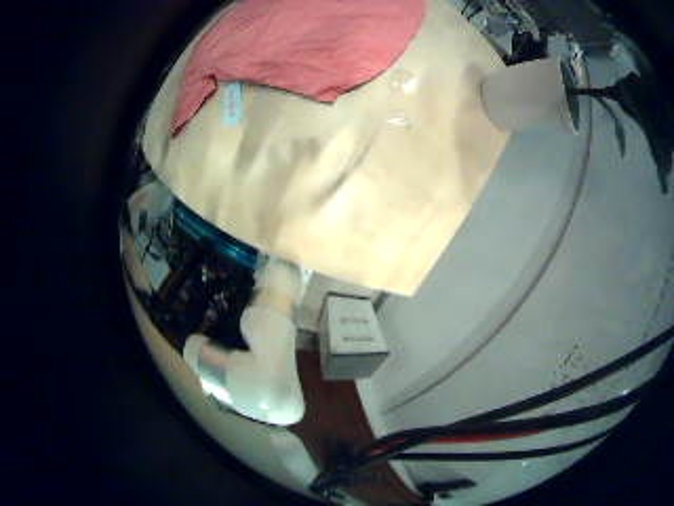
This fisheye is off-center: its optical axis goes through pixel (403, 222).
### If I drew a straight line from the spot at pixel (403, 243) to the spot at pixel (424, 213), how long would it be, in centimeters?
About 8.5 cm

### Which is the more distant of the spot at pixel (348, 89) and the spot at pixel (504, 133)?
The spot at pixel (504, 133)

### If I'm looking through this camera, how far away is the spot at pixel (519, 270), in centimeters?
About 59.9 cm

### Report the depth value at the spot at pixel (403, 243). (Unit: centimeters)
About 36.8 cm

### Nearer to camera: the spot at pixel (462, 192), or the spot at pixel (456, 363)?
The spot at pixel (462, 192)

### From the camera, how far is the spot at pixel (424, 213), in centimeters?
About 36.1 cm

